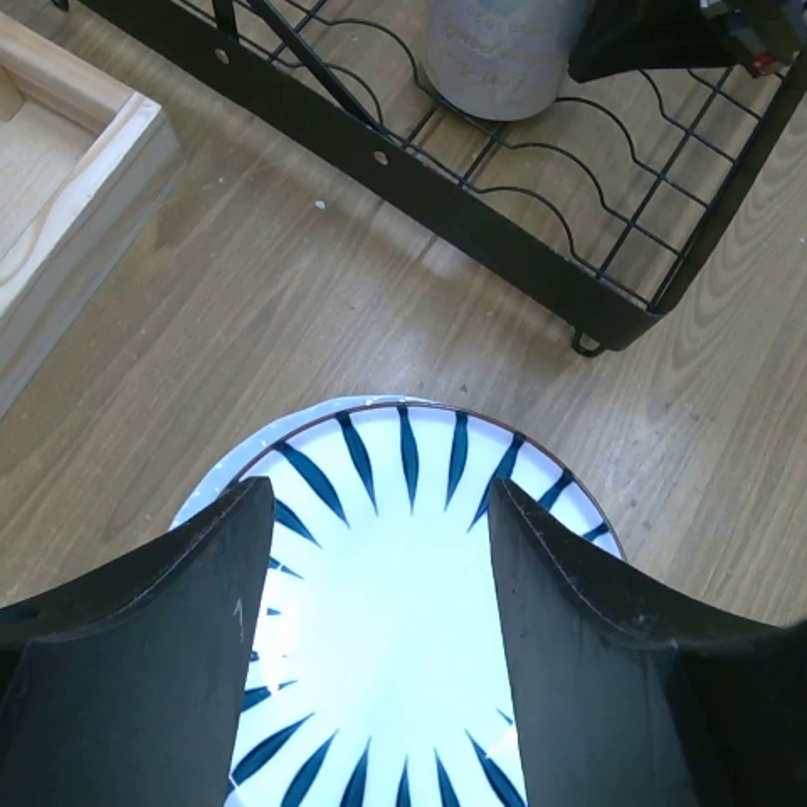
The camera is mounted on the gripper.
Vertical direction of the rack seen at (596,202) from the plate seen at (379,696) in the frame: up
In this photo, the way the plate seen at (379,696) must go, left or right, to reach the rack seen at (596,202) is right.
